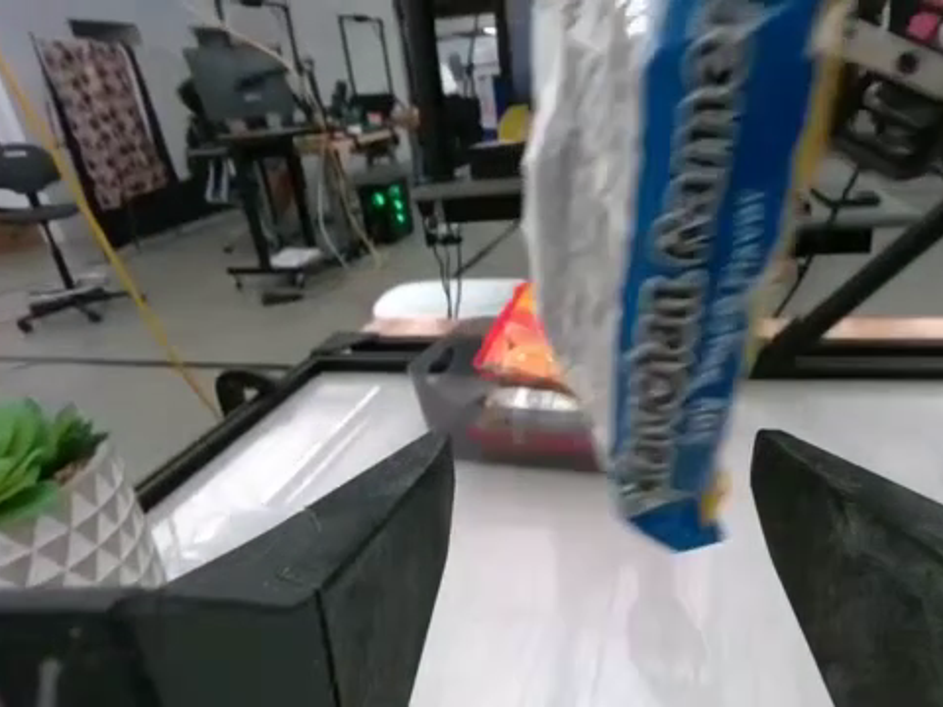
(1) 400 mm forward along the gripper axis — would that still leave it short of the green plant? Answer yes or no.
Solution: no
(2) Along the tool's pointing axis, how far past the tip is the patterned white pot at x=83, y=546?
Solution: 169 mm
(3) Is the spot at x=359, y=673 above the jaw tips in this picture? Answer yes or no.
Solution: no
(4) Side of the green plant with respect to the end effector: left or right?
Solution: left
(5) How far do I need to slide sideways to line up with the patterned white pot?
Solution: left by 247 mm
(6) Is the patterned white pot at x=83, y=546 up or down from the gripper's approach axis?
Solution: down
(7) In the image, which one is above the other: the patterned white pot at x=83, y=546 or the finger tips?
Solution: the finger tips
